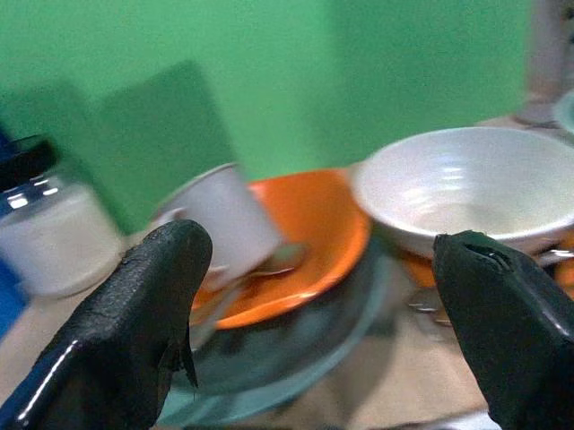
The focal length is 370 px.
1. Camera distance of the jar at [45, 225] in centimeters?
36.6 centimeters
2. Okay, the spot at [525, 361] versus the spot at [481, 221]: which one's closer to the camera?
the spot at [525, 361]
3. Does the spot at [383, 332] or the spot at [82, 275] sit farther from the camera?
the spot at [82, 275]
